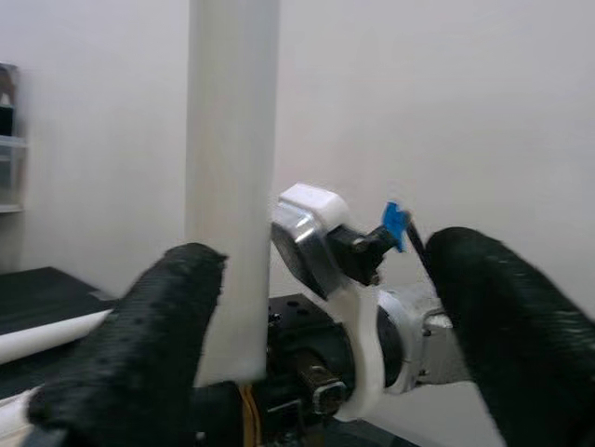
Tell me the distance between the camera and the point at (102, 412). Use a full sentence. The point at (102, 412) is at a depth of 6 centimeters.
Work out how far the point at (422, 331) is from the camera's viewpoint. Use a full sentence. The depth of the point at (422, 331) is 21 centimeters.
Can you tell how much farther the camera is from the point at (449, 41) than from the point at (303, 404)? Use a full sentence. In this image, the point at (449, 41) is behind the point at (303, 404) by roughly 28 centimeters.
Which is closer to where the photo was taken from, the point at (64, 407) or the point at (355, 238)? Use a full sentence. Looking at the point at (64, 407) and the point at (355, 238), what sits nearer the lens is the point at (64, 407).
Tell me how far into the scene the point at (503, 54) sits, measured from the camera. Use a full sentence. Measured from the camera, the point at (503, 54) is 42 centimeters away.
